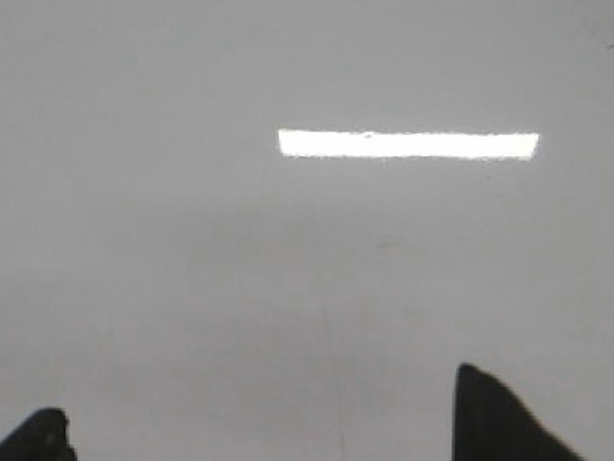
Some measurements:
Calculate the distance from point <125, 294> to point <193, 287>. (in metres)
Around 0.034 m.

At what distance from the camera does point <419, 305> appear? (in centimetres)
I'd say 34.6 cm.

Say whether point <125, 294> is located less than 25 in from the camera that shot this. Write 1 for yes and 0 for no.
1

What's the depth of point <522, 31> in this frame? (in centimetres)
34.1 cm from the camera.

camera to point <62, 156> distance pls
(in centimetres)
Estimated at 35.5 cm.

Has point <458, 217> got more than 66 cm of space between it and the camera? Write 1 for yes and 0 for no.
0

